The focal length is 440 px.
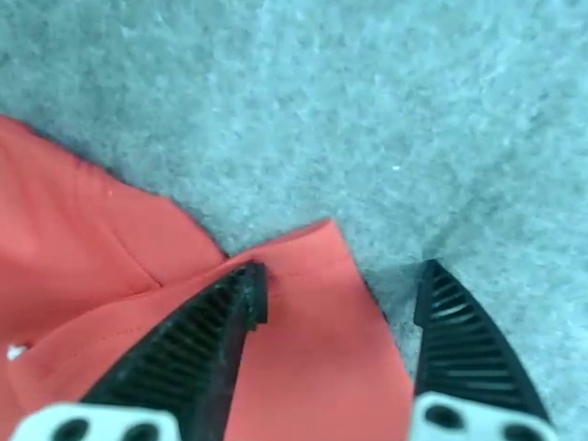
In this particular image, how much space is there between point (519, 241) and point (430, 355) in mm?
39

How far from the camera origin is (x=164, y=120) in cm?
10.3

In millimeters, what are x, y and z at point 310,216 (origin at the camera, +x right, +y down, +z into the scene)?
(4, -1, 112)

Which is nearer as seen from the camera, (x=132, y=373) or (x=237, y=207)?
(x=132, y=373)

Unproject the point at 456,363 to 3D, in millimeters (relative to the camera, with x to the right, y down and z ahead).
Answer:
(32, 28, 89)

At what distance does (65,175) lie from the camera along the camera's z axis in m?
0.105

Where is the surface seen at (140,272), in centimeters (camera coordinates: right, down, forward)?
(-4.2, 1.4, 11.9)

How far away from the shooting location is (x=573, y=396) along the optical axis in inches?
5.24

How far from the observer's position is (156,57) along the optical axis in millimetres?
96

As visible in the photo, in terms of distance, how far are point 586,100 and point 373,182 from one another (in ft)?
0.151

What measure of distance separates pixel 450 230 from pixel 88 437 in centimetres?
8.8

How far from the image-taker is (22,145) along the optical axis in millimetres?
103

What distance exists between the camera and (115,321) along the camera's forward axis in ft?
0.422

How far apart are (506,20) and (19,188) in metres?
0.114

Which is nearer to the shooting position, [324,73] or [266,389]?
[324,73]

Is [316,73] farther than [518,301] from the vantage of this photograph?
No

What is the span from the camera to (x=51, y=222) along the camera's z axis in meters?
0.110

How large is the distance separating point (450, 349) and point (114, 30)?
9.8 centimetres

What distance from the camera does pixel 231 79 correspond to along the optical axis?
97mm

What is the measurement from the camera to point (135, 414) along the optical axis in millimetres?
76

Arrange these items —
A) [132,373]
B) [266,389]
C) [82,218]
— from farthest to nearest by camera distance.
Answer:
[266,389]
[82,218]
[132,373]

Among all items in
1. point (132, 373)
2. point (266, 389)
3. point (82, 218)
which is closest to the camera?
point (132, 373)

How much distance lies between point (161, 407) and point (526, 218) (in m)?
0.090
